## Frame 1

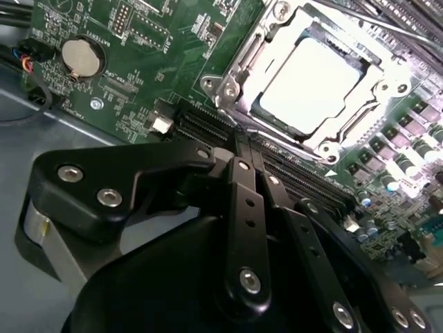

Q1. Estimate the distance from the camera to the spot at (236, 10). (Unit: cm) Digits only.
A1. 13.6

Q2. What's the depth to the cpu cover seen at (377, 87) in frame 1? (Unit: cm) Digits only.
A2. 14.7

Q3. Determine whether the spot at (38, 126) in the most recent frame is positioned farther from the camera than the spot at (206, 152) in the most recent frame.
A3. Yep

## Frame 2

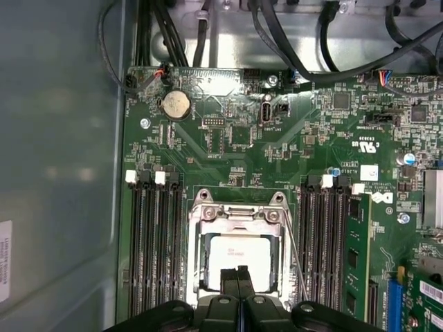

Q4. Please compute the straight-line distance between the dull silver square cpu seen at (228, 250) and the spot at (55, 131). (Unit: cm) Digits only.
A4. 13.1

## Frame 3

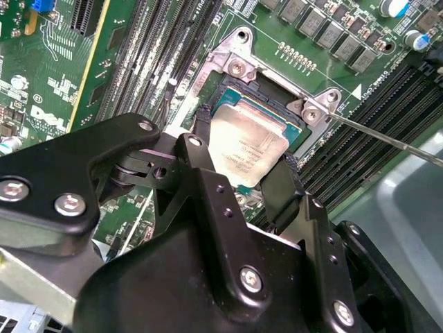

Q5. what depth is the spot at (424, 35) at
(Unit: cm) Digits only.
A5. 11.9

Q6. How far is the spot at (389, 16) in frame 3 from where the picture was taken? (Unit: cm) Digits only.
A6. 11.7

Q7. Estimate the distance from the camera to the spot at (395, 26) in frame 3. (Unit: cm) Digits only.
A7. 12.4

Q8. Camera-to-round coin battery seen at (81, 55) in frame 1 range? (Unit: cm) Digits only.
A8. 14.6

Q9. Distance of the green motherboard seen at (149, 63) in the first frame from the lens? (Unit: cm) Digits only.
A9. 15.2

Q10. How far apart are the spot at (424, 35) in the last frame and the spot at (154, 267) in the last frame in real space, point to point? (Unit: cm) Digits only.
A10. 14.3

